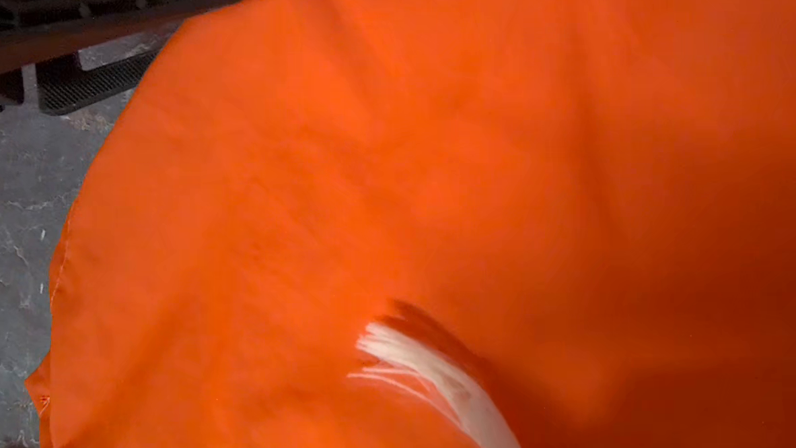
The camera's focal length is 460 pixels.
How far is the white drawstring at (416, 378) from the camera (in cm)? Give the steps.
Actual size ≈ 5.1 cm
Opposite edges: (358, 340), (517, 443)
Apparent size = √((517 - 358)² + (443 - 340)²) = 189 px
Distance = focal length × actual size / apparent size = 460 × 5.1 / 189 = 12.4 cm
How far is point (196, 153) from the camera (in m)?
0.18
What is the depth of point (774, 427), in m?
0.09
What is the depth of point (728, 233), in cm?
10.0
